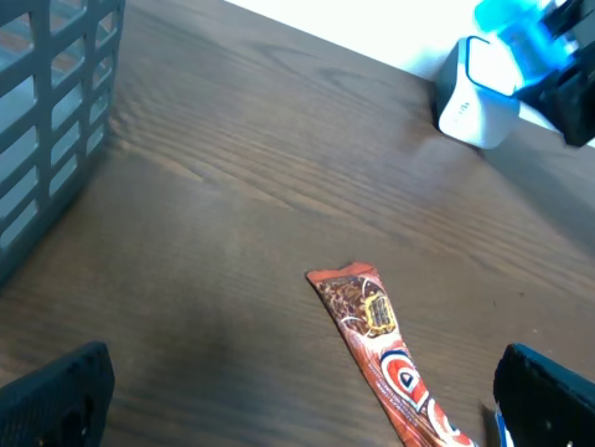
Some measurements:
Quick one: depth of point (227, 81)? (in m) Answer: 0.408 m
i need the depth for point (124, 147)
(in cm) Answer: 30.5 cm
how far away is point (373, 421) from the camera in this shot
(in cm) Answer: 23.4 cm
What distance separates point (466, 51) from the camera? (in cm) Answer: 48.6 cm
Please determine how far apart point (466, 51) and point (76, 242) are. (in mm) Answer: 472 mm
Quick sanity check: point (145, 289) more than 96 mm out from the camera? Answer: Yes
